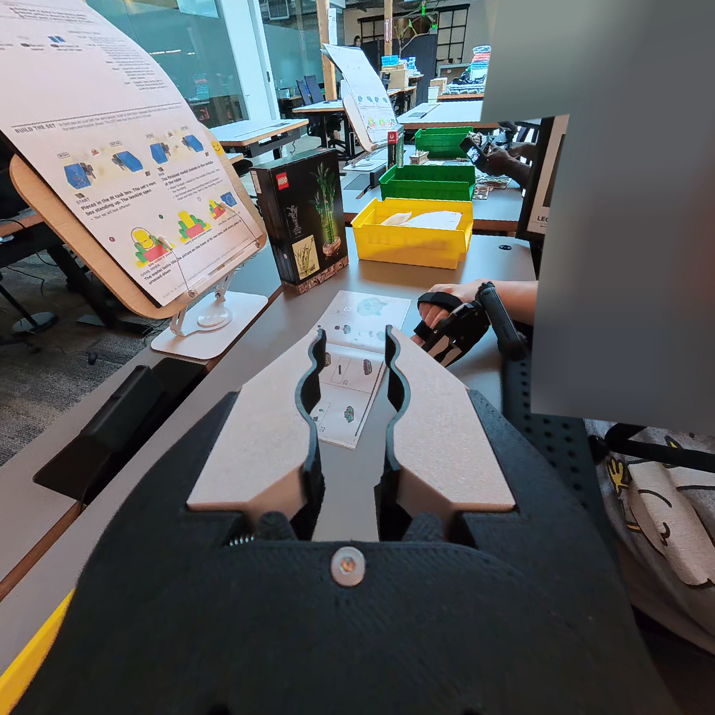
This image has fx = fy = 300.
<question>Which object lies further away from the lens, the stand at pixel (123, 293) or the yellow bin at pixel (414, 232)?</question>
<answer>the yellow bin</answer>
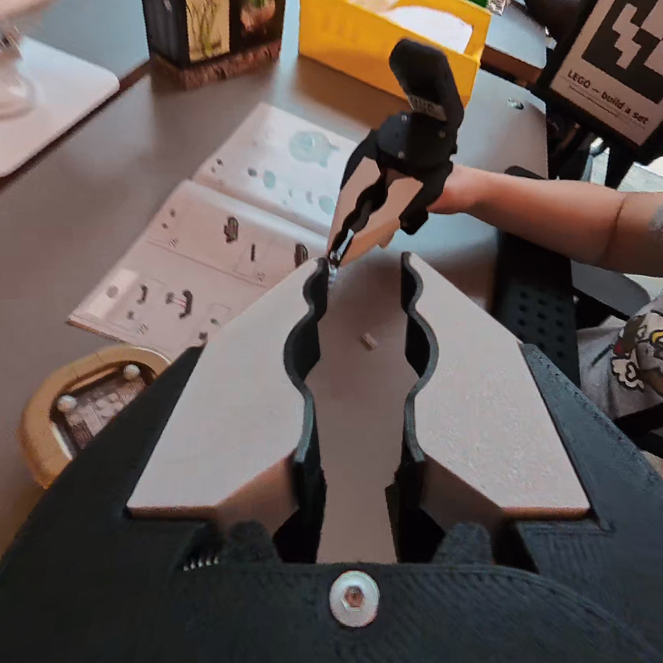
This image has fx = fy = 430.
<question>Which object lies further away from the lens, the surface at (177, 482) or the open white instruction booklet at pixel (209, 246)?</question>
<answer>the open white instruction booklet at pixel (209, 246)</answer>
